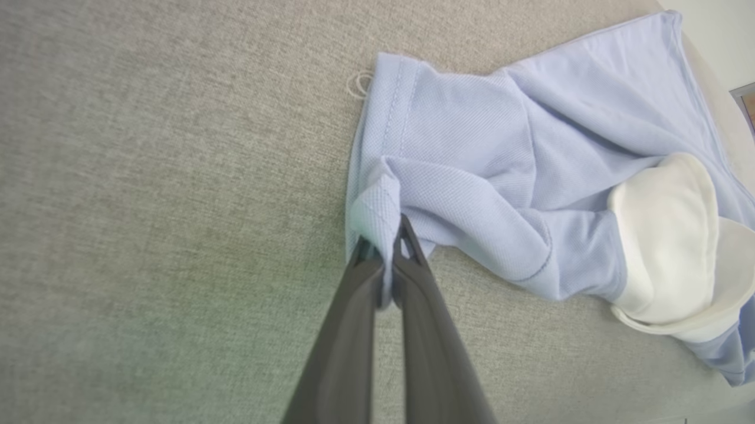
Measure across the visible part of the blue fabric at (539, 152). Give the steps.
Physical size ≈ 12.7 cm
Edges: (526, 60), (561, 299)
Size in pixels = √((561 - 526)² + (299 - 60)²) = 242 px
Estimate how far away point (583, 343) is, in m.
0.171
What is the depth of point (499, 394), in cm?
14.6
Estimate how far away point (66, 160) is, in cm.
8.4
